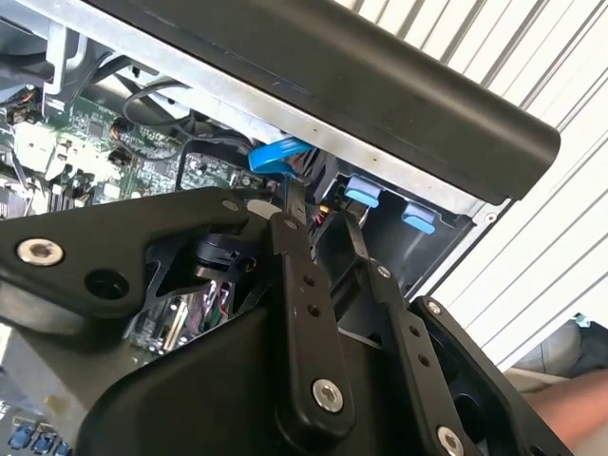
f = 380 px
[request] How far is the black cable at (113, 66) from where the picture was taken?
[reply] About 196 millimeters
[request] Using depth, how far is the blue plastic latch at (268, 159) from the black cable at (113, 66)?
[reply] About 102 millimeters
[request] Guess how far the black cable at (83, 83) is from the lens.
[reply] About 185 millimeters
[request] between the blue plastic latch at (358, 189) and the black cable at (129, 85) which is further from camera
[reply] The black cable
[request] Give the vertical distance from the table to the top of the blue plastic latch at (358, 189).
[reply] About 149 millimeters
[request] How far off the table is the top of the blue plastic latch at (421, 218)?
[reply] About 150 millimeters
